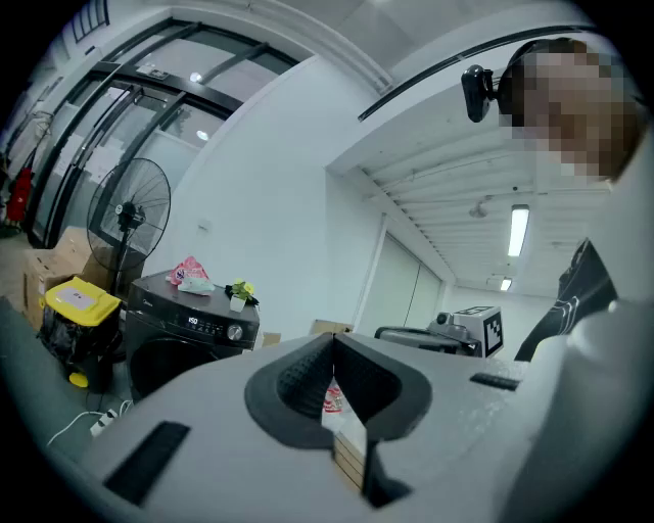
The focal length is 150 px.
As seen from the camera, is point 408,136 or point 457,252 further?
point 457,252

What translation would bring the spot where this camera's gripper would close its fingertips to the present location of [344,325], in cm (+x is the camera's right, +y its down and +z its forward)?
(19.4, 79.7, 179.2)

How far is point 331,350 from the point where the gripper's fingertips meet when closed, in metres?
0.017

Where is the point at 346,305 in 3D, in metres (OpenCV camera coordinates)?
(0.232, 0.607, 1.970)

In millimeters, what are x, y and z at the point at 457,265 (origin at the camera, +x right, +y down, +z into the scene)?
(3640, 148, 3651)

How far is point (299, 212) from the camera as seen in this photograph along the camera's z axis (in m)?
1.539

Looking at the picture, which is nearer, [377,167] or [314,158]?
[314,158]

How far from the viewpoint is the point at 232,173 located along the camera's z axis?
1147 mm

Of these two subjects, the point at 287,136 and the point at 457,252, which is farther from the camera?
the point at 457,252

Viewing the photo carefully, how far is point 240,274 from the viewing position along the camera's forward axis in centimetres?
126.1

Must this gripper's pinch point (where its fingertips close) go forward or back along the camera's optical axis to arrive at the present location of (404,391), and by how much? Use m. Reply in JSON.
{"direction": "back", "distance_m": 0.064}

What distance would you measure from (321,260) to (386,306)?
1770 millimetres

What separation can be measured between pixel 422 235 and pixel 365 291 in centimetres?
188.1

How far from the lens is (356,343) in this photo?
8.9 cm

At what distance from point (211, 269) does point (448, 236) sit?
368.5 cm

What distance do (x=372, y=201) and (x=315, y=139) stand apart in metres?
1.134

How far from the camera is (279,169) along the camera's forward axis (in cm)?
137.8

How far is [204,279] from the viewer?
2.156 ft

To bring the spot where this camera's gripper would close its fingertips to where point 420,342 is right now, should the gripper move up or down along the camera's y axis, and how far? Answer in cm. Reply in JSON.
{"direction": "down", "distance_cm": 5.1}

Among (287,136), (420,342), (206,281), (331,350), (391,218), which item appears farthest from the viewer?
(391,218)

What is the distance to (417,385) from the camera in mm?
47

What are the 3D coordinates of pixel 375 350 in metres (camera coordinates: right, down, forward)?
(0.026, 0.052, 0.078)

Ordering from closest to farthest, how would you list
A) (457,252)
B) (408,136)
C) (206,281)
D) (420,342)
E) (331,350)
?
(331,350), (420,342), (206,281), (408,136), (457,252)

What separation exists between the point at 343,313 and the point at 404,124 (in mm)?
2076

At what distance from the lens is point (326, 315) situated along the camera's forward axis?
1.794m

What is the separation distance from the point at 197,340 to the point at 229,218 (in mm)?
1046

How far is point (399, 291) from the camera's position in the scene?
2955 mm
